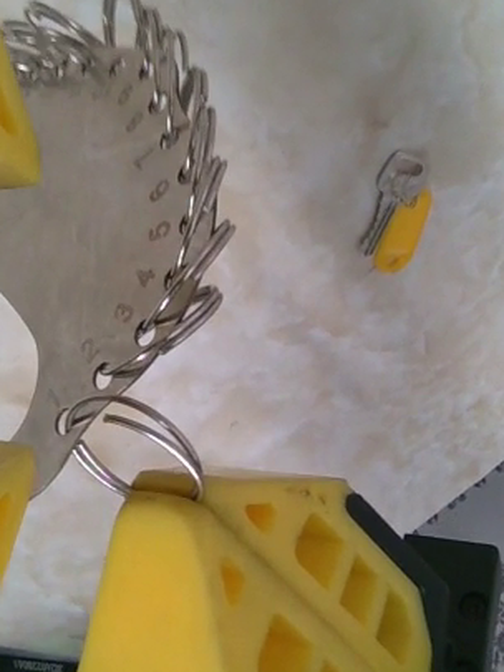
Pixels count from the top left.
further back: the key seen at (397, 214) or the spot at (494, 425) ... the spot at (494, 425)
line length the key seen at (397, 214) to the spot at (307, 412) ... 0.14 m
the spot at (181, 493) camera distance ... 0.10 m
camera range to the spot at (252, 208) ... 0.28 m
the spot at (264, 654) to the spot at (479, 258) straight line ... 0.30 m
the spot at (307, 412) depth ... 0.39 m
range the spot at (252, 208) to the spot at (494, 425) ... 0.33 m
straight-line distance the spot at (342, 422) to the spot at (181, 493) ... 0.32 m
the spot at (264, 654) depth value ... 0.10 m
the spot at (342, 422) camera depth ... 0.41 m
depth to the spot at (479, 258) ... 0.37 m
